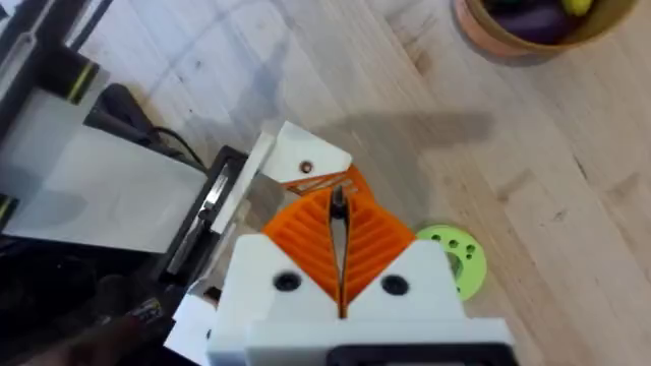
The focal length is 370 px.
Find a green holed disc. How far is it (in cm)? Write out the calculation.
Location: (464, 250)
Edges: (437, 224), (480, 286)
Span in the image = √((480 - 437)² + (286 - 224)²) = 75 px
Real span ≈ 8.5 cm
Depth = focal length · real span / span in the image = 370 · 8.5 / 75 = 41.9 cm
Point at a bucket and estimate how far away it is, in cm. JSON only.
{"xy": [489, 36], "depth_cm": 32.4}
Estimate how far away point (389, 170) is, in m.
0.419
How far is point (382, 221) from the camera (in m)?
0.176
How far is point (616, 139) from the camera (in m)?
0.390
